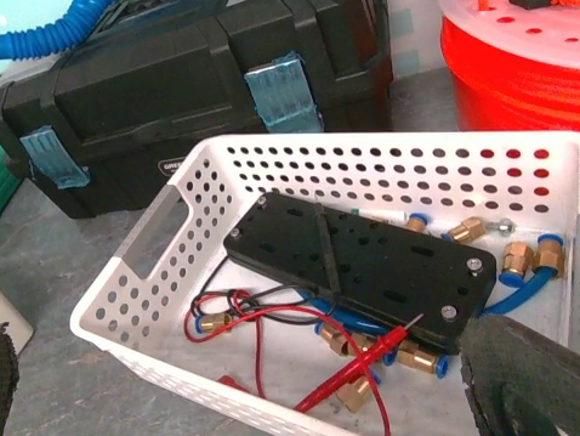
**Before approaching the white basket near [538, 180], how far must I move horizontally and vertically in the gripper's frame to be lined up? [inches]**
right: 7.8, then down: 2.4

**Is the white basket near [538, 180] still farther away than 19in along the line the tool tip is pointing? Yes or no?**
No

